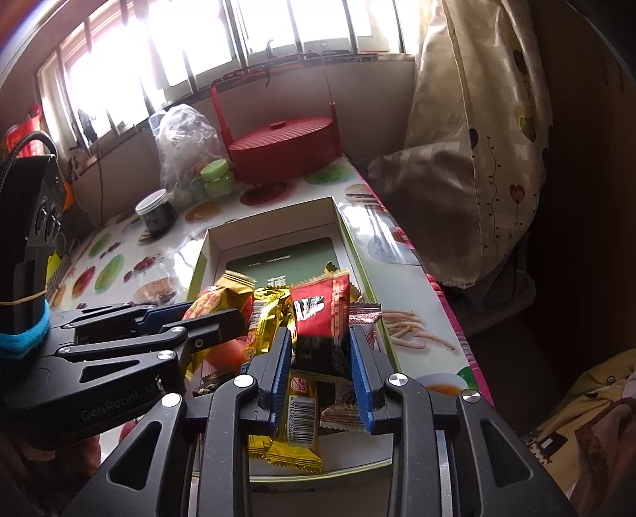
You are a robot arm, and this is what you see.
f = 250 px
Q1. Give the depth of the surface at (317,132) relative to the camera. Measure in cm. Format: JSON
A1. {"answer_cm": 37.4}

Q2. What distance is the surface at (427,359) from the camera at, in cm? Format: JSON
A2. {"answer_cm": 15.1}

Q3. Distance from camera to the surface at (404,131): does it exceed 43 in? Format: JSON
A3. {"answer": false}

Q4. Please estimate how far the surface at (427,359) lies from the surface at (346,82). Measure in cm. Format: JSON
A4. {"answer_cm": 62.4}

